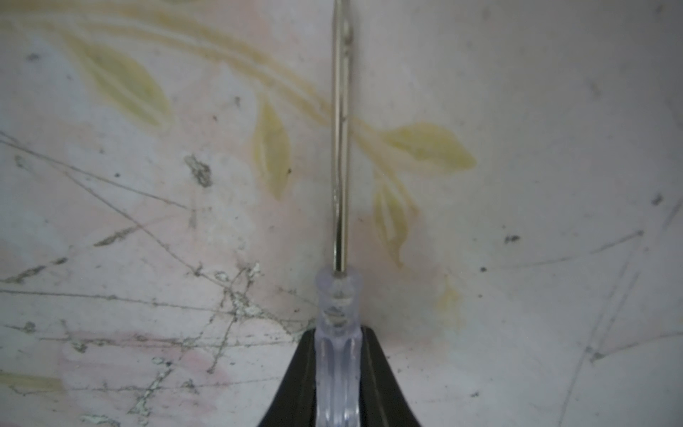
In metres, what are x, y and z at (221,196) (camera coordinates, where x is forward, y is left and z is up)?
(0.074, 0.036, 0.004)

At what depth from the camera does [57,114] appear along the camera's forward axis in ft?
0.216

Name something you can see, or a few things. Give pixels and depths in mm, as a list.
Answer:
- scuffed desktop (555, 147): 69 mm
- slim screwdriver (340, 147): 68 mm

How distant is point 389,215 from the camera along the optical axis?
7.6cm

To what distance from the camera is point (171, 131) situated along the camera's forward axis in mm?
67

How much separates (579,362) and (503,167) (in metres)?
0.089

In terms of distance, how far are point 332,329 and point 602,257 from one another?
95 millimetres

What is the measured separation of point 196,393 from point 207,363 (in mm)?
19

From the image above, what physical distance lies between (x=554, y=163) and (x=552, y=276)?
0.126 ft

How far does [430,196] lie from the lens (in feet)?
0.241

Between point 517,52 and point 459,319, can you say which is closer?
point 517,52

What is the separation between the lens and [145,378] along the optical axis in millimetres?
101

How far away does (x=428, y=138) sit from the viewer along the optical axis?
68 millimetres

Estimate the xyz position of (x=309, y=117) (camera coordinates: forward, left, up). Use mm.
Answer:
(66, 8, 24)

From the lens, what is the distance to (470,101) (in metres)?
0.065

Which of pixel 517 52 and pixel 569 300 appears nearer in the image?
pixel 517 52

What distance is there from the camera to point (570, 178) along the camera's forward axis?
0.072 m
